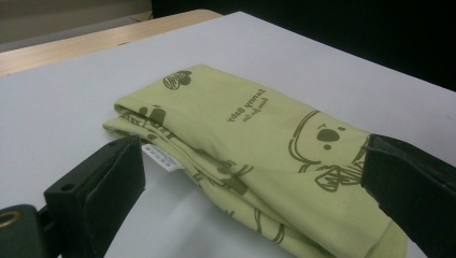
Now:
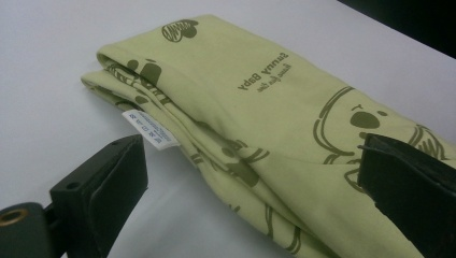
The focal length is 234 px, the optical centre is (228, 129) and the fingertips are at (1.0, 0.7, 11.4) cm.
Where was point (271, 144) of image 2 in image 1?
[255, 161]
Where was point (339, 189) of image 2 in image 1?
[311, 191]
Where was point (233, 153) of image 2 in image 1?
[226, 171]
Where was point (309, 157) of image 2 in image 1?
[286, 168]
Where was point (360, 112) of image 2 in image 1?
[324, 129]
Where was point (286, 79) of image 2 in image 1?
[265, 109]
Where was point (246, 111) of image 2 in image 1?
[234, 137]
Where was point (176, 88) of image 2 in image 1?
[178, 125]
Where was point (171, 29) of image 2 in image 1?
[170, 80]
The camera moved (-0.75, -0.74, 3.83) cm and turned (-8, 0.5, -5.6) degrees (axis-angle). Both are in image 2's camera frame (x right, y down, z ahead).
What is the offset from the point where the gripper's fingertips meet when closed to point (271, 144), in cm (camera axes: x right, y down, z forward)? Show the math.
Match in image 1: (255, 161)
Lens distortion: small
Without the rotation = (255, 161) rotated by (8, -0.5, 5.6) degrees = (251, 131)
Parallax in x = 251 - 271 = -20 px
Pixels from centre = 251 - 228 = 23 px
Depth = (focal length × move right - pixels from centre × move ahead) / parallax = (234 × (-0.75) - 23 × 3.83) / (-20) = (-175.5 - 88.09) / (-20) = -263.59 / (-20) = 13.2 cm
Right of the camera = (x - centre x) × depth / focal length = (271 - 228) × 13.2 / 234 = 2.4 cm
Down from the camera = (y - centre y) × depth / focal length = (144 - 129) × 13.2 / 234 = 0.8 cm
From the fingertips = (right, down, depth) - fingertips = (2.4, 0.8, 13.2) - (1.0, 0.7, 11.4) = (1.4, 0.1, 1.8) cm
Between the fingers? no
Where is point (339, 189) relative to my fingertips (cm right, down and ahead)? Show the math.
Match in image 1: (311, 191)
Lens distortion: small
Without the rotation = (311, 191) rotated by (8, -0.5, 5.6) degrees = (302, 164)
Parallax in x = 302 - 339 = -37 px
Pixels from centre = 302 - 228 = 74 px
Depth = (focal length × move right - pixels from centre × move ahead) / parallax = (234 × (-0.75) - 74 × 3.83) / (-37) = (-175.5 - 283.42) / (-37) = -458.92 / (-37) = 12.4 cm
Right of the camera = (x - centre x) × depth / focal length = (339 - 228) × 12.4 / 234 = 5.9 cm
Down from the camera = (y - centre y) × depth / focal length = (189 - 129) × 12.4 / 234 = 3.2 cm
From the fingertips = (right, down, depth) - fingertips = (5.9, 3.2, 12.4) - (1.0, 0.7, 11.4) = (4.9, 2.5, 1.0) cm
Between the fingers? no
